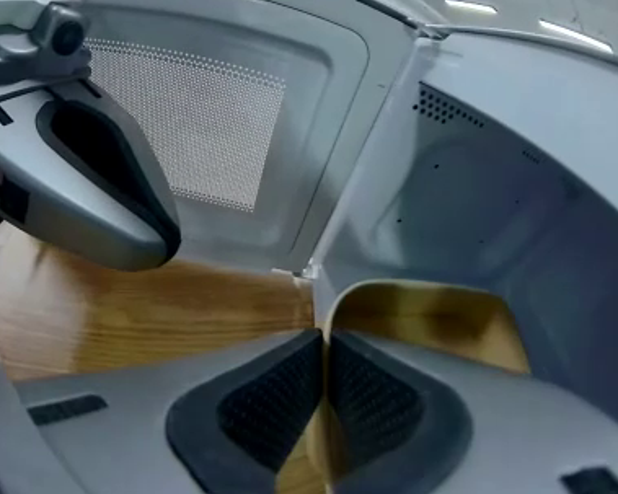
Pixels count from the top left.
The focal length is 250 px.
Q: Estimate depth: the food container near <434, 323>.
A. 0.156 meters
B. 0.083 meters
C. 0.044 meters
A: A.
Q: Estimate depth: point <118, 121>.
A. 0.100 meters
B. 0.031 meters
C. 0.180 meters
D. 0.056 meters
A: A.
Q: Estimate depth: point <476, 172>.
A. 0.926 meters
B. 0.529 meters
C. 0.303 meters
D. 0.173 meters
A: D.
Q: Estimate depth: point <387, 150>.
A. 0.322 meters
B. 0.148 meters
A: B.
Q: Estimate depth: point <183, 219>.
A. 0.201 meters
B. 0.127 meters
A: A.
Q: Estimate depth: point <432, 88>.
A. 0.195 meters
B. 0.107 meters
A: B.
